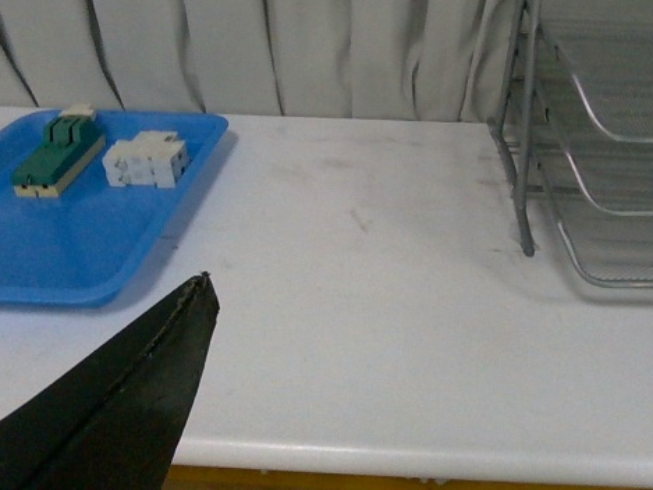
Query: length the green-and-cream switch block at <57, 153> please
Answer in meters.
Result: 0.125
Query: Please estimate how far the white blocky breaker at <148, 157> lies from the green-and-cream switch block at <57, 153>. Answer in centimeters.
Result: 11.2
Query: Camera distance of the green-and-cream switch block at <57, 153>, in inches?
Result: 24.2
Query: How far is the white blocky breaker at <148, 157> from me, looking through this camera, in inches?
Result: 23.5
